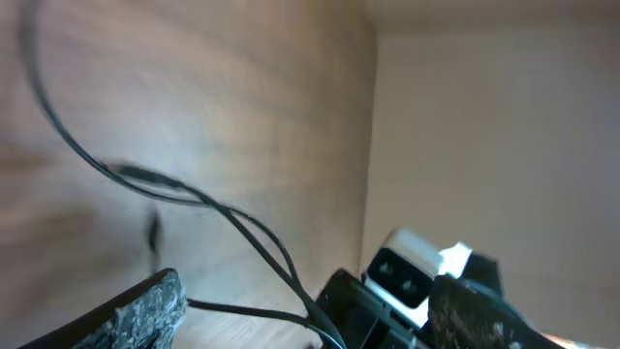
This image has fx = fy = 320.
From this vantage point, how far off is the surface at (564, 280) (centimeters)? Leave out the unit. 76.7
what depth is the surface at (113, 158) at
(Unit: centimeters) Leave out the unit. 22.1
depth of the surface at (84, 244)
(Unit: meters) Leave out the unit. 0.208
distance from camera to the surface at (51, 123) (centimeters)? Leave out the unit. 18.4
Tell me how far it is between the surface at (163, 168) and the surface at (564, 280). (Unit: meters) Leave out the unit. 0.942
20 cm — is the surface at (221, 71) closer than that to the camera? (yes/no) no
